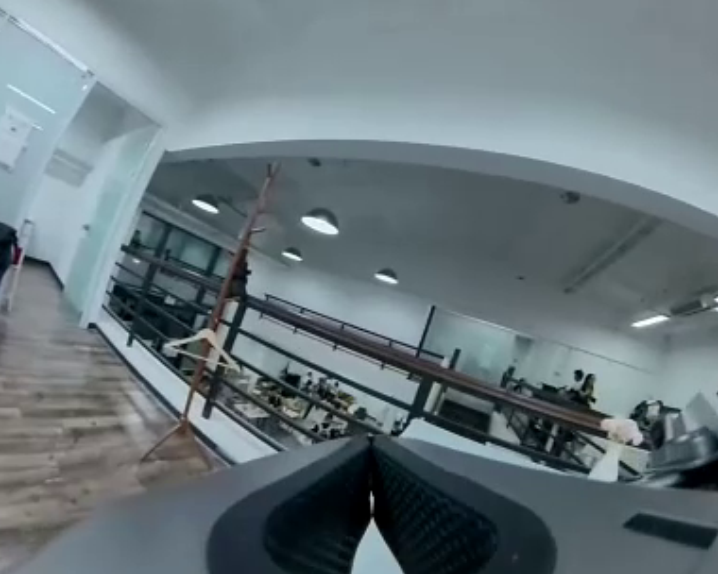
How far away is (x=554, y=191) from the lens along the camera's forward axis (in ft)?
10.505

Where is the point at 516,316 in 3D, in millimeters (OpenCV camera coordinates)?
(3399, 613, 5678)

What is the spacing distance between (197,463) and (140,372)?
1093 mm

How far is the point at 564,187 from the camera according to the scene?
53.26 inches

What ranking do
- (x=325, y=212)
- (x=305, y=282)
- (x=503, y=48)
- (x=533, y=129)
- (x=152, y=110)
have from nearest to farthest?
(x=533, y=129), (x=503, y=48), (x=152, y=110), (x=325, y=212), (x=305, y=282)

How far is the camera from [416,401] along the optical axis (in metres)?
1.293

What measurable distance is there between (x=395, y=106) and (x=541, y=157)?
37.85 inches

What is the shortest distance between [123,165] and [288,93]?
2.245 metres

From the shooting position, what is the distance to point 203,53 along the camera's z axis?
91.25 inches

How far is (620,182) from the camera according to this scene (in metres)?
1.102

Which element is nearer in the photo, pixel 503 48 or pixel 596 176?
pixel 596 176

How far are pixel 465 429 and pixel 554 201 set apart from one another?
357.1cm

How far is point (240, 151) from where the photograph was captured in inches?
93.05

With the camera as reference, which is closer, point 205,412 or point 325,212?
point 205,412

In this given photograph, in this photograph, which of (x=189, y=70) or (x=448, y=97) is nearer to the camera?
(x=448, y=97)

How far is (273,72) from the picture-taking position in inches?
92.26

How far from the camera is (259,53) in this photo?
7.573 feet

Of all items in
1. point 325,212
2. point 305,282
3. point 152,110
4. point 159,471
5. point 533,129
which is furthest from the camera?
point 305,282

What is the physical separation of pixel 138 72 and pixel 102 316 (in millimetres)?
2626

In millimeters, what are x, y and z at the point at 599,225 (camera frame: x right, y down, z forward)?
(3432, -916, 3340)

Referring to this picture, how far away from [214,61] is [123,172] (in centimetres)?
159.5

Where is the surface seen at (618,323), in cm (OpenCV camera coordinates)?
(560.8, 74.3, 487.5)

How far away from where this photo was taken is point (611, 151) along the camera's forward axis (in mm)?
1139
